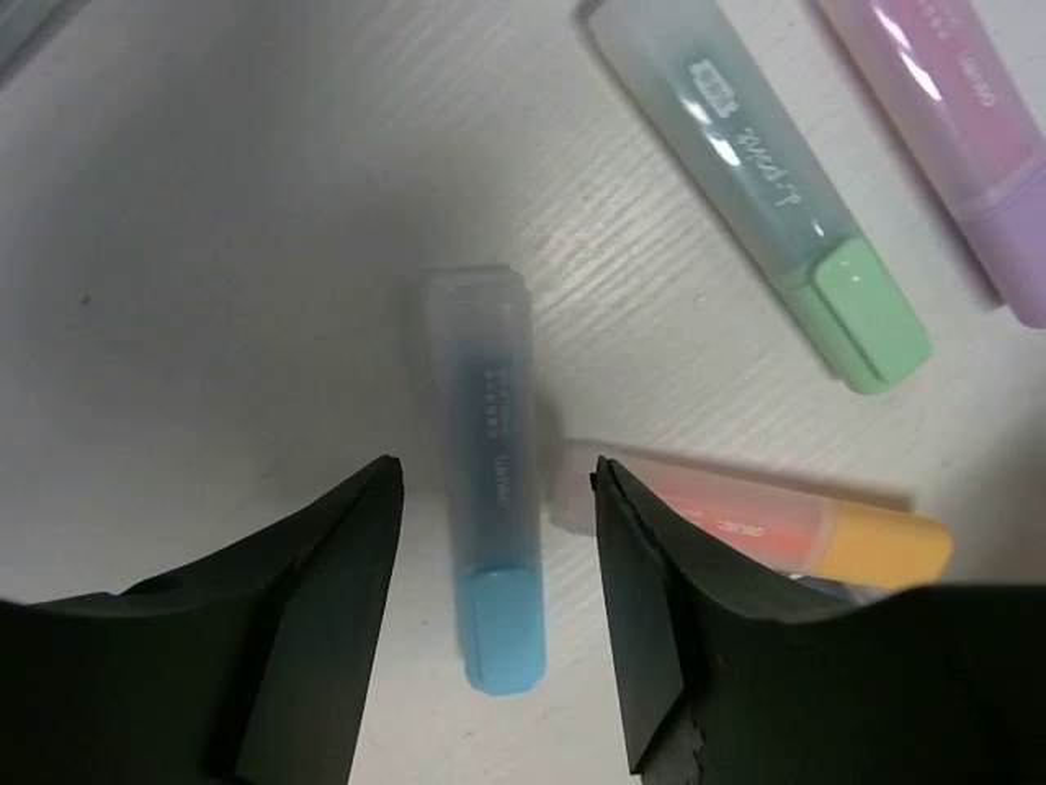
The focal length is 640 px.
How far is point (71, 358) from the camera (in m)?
0.143
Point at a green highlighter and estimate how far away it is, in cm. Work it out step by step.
Position in the image: (677, 56)
Edges: (721, 213), (811, 151)
Apparent span = sqrt((811 - 721)^2 + (213 - 151)^2) = 109 px
Actual span ≈ 2.3 cm
Distance from the camera = focal length * actual span / apparent span = 640 * 2.3 / 109 = 13.5 cm
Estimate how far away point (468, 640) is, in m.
0.170
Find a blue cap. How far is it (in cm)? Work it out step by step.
Position in the image: (502, 604)
Edges: (462, 633), (542, 629)
Apparent span = sqrt((542 - 462)^2 + (633 - 629)^2) = 80 px
Actual span ≈ 2.1 cm
Distance from the camera = focal length * actual span / apparent span = 640 * 2.1 / 80 = 16.8 cm
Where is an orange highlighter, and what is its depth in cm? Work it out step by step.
Position in the image: (790, 530)
Edges: (559, 478), (947, 563)
Apparent span = sqrt((947 - 559)^2 + (563 - 478)^2) = 397 px
Actual span ≈ 11.6 cm
Distance from the camera = focal length * actual span / apparent span = 640 * 11.6 / 397 = 18.7 cm
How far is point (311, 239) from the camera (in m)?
0.142
